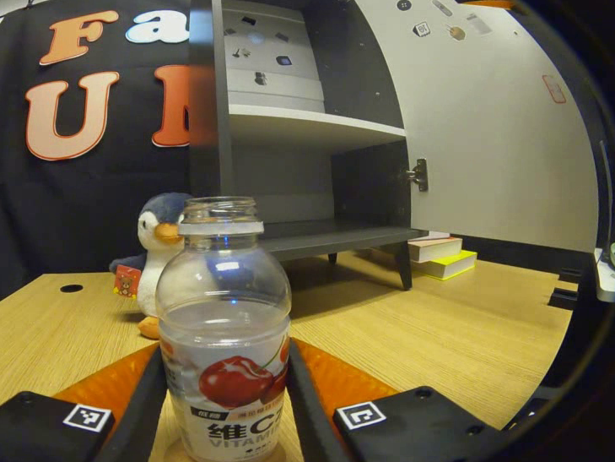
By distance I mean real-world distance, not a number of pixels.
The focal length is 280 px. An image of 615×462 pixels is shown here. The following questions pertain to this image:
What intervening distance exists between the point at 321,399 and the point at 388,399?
0.027 metres

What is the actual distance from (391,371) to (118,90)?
95.4 centimetres

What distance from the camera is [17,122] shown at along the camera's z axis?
379 mm

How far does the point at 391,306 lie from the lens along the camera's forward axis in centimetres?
51.6

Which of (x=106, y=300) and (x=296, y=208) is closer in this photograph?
(x=106, y=300)

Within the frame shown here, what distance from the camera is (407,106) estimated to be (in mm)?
437

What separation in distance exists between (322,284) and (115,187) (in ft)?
2.035

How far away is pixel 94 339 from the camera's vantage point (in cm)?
29.6

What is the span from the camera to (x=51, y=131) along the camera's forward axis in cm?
45.3

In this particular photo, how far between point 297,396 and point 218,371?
0.039 metres

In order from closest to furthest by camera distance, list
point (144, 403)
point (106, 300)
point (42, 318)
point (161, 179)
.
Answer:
point (144, 403) < point (42, 318) < point (106, 300) < point (161, 179)

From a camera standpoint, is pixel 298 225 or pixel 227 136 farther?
pixel 298 225

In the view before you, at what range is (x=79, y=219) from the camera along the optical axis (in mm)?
546

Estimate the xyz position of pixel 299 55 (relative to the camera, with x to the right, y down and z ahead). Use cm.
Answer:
(2.5, -57.6, 64.3)

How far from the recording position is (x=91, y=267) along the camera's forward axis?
0.586 meters

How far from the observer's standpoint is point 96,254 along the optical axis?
590 millimetres

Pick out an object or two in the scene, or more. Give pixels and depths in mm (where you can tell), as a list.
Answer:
- grey cabinet (292, 110)
- table (22, 338): 216 mm
- penguin plush (158, 241): 325 mm

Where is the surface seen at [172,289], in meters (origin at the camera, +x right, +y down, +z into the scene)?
(-0.056, 0.029, 0.102)
